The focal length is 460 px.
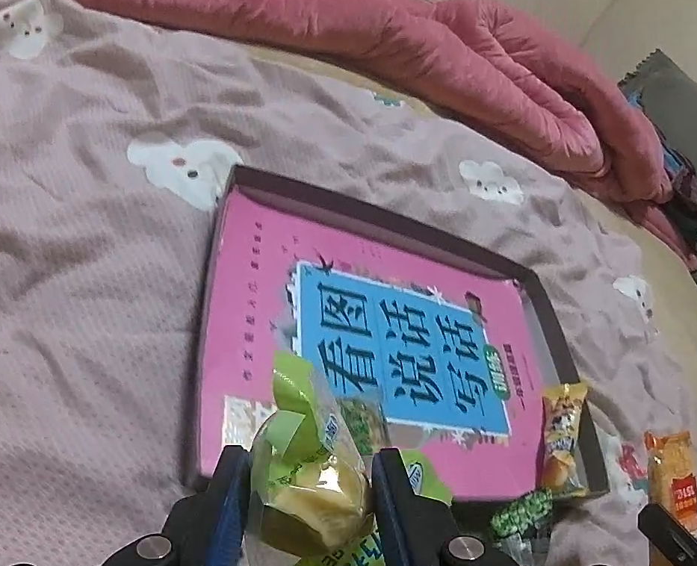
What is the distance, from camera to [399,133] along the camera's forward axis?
52.2 centimetres

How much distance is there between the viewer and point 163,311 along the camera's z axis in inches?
9.57

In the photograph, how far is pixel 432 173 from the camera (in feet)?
1.575

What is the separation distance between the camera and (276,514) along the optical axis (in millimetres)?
97

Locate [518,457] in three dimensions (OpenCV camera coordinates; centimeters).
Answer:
(12.6, 12.3, 30.2)

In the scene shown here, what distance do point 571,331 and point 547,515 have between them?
23.4 centimetres

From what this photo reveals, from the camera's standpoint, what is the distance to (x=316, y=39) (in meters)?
0.627

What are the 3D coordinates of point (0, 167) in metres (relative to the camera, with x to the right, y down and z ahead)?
(-0.223, -0.085, 0.232)

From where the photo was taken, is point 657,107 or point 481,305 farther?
point 657,107

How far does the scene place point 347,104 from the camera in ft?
1.615

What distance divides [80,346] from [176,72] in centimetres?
28.4

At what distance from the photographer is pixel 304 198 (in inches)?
13.74

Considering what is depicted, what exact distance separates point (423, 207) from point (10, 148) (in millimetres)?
353

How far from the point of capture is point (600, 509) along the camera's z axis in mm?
301

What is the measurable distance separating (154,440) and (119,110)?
27.7 cm

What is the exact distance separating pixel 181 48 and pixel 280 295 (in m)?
0.312

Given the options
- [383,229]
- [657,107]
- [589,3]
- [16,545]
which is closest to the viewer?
[16,545]

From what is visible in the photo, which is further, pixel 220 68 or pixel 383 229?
pixel 220 68

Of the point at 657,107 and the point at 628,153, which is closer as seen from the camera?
the point at 628,153

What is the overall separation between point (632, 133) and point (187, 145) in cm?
104.1

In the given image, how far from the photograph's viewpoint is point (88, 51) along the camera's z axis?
349mm

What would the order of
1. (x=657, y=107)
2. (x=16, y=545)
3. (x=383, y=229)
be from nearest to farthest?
(x=16, y=545), (x=383, y=229), (x=657, y=107)

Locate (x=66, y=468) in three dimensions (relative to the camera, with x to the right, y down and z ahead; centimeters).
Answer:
(-11.9, 7.6, 15.7)
